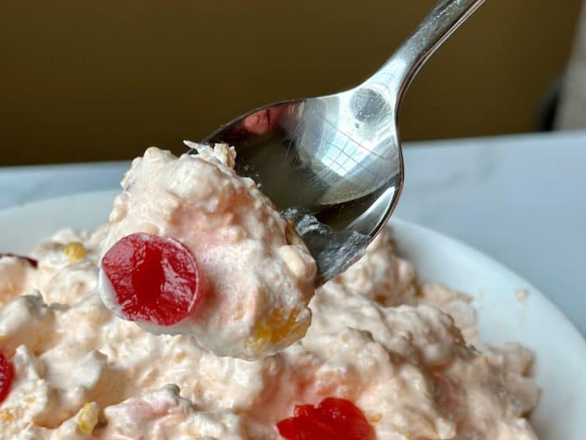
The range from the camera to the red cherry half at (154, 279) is 30.6cm.
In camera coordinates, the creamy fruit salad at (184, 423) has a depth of 32.9cm.
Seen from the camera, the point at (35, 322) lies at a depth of 34.7cm.
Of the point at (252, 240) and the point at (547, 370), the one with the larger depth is the point at (547, 370).
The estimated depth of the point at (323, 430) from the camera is 33.2cm.
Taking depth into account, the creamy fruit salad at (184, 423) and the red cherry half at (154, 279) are 3.7cm apart.
